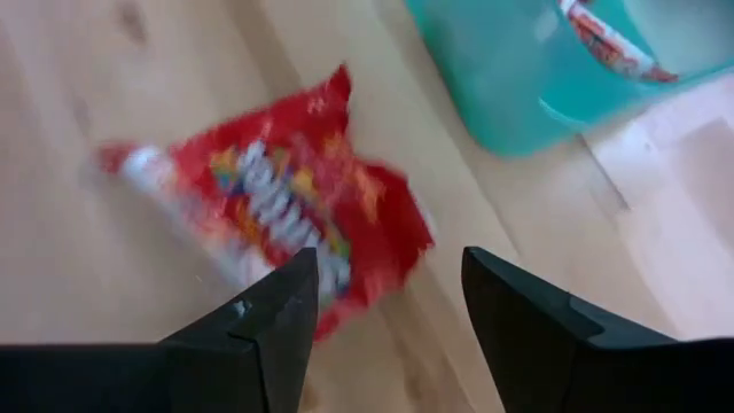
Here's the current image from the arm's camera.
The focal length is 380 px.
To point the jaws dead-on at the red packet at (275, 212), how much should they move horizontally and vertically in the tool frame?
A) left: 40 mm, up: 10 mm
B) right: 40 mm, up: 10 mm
A
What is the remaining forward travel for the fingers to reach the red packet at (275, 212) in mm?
19 mm
